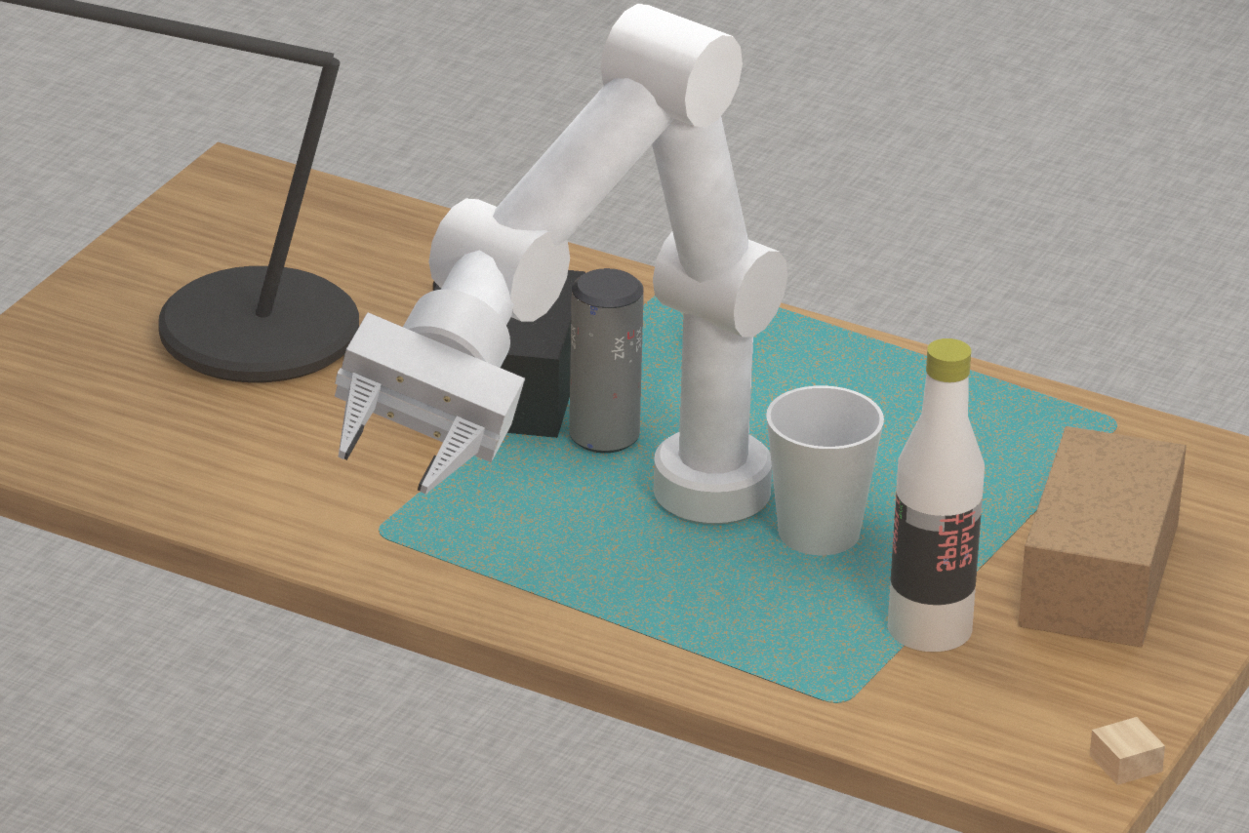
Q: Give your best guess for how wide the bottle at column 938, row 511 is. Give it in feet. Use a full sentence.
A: The physical width of the bottle at column 938, row 511 comes out to 0.2 feet.
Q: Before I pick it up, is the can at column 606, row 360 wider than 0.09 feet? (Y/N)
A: Y.
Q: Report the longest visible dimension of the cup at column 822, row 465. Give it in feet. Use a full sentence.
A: Measured along its longest side, the cup at column 822, row 465 is about 0.4 feet.
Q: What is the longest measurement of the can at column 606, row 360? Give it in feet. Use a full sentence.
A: The true length of the can at column 606, row 360, not its pixel size, is 0.5 feet.
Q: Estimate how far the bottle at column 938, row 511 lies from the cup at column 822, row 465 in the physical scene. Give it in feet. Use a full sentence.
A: The distance from the cup at column 822, row 465 to the bottle at column 938, row 511 is 0.4 feet.
